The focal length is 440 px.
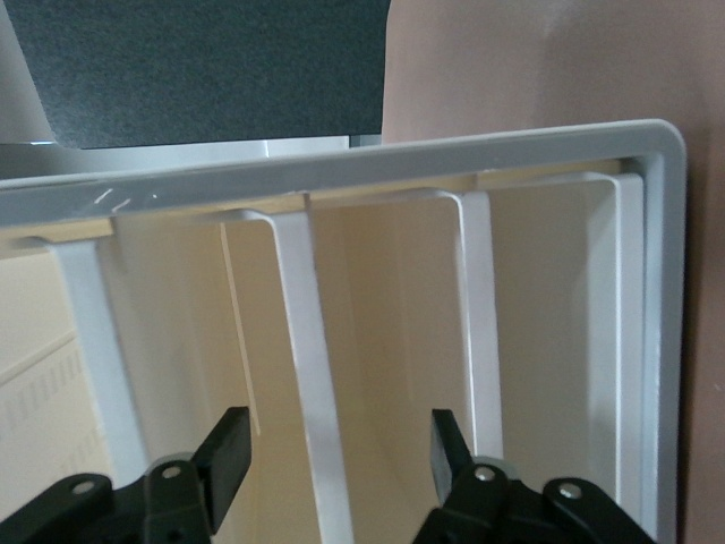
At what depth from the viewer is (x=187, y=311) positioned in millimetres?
239

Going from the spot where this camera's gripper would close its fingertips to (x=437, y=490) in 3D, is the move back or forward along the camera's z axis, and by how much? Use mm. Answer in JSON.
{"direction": "back", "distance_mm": 20}

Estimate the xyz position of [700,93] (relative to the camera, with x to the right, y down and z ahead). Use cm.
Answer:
(13.0, -7.1, 16.9)

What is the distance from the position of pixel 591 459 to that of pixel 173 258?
0.770 ft

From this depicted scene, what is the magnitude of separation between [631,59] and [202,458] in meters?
0.24

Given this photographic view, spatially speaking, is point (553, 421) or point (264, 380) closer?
point (553, 421)

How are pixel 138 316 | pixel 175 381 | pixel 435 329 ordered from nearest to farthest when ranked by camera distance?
pixel 138 316 → pixel 175 381 → pixel 435 329

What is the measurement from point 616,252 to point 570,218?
0.03 meters

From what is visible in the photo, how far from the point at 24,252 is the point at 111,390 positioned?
5.7 centimetres

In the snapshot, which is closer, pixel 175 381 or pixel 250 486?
pixel 175 381

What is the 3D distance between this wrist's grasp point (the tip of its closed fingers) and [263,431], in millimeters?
360

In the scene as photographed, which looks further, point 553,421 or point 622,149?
point 553,421

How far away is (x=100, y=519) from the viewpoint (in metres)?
0.10

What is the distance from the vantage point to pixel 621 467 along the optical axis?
0.20 meters

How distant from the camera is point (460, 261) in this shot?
170 millimetres

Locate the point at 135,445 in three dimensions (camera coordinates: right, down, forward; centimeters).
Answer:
(-7.8, 5.7, 14.7)

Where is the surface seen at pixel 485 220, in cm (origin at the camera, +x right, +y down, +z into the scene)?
(4.4, -2.1, 16.3)

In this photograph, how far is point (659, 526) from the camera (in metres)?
0.20

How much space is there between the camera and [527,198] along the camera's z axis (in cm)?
20.8

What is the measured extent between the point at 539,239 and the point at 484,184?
0.230ft

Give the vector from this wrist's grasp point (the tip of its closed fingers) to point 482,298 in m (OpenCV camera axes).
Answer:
(0.055, -0.054, 0.005)

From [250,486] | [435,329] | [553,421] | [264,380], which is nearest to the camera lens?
[435,329]

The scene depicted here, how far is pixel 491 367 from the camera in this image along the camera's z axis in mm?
174

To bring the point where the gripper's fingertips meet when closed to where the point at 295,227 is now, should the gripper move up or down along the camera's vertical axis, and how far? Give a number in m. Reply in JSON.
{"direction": "up", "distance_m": 0.079}

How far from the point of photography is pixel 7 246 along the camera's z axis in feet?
0.45

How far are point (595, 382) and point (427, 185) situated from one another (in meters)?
0.13

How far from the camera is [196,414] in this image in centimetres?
22.4
